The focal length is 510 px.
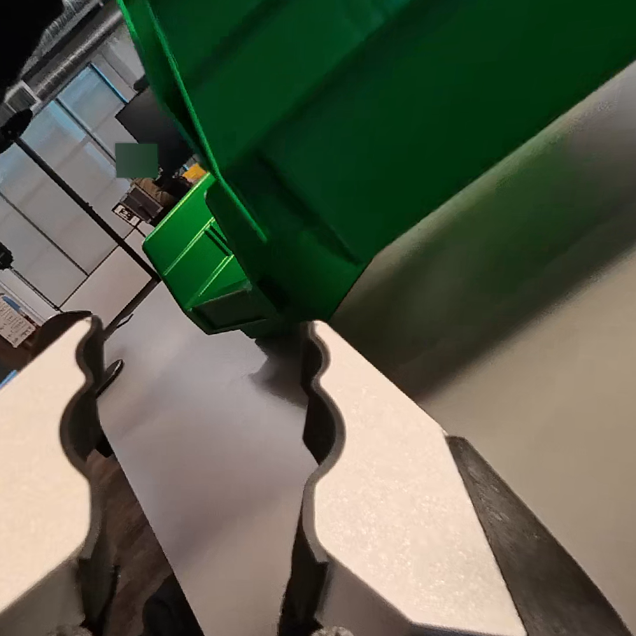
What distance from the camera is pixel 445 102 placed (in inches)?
6.76

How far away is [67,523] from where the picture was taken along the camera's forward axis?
65 mm

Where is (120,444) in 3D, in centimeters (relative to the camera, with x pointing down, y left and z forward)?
(10.5, 16.5, 39.0)

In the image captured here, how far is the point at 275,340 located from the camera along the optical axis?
340mm

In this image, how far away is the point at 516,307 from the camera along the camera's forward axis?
213 mm

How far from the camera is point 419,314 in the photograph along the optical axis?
251 millimetres

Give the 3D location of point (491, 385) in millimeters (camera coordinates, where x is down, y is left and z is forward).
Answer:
(24, -54, 188)

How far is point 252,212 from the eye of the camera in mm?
169

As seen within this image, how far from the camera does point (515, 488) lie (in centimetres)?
15.1

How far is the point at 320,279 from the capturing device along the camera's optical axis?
0.282 metres

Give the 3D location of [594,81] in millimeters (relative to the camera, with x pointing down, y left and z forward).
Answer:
(-68, -77, 183)

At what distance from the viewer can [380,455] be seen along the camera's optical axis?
0.091 meters
